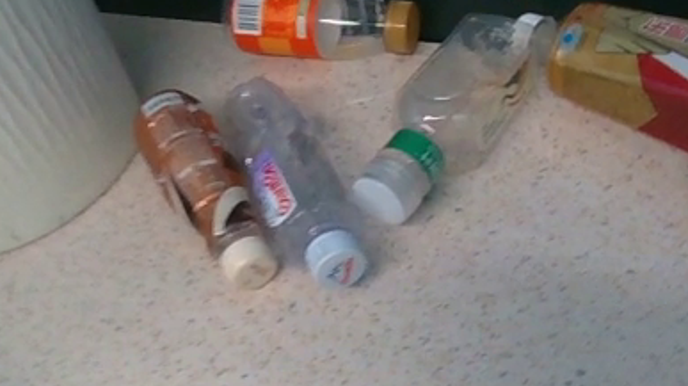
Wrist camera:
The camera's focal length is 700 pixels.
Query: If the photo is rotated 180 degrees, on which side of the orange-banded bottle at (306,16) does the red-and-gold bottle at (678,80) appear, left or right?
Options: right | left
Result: left
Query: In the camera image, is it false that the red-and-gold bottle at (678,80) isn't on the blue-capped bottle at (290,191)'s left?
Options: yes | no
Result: no
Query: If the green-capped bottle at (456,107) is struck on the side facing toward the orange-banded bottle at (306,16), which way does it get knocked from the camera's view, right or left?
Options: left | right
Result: right
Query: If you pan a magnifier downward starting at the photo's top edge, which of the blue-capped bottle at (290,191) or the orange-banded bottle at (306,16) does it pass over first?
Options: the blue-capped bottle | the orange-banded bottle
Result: the orange-banded bottle
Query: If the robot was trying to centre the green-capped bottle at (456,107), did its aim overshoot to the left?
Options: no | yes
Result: yes
